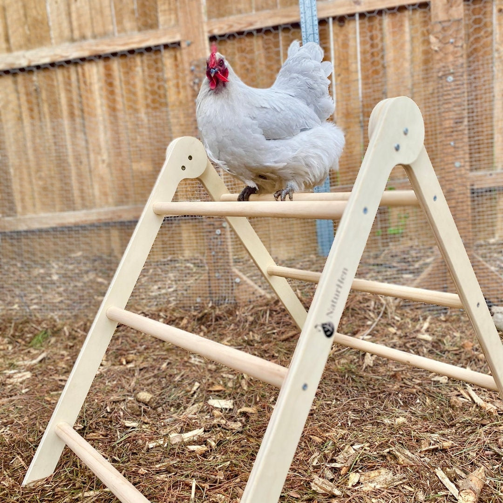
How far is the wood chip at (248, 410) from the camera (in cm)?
138.1
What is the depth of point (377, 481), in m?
1.05
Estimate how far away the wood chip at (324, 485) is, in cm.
102.9
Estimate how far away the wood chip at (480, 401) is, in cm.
133.7
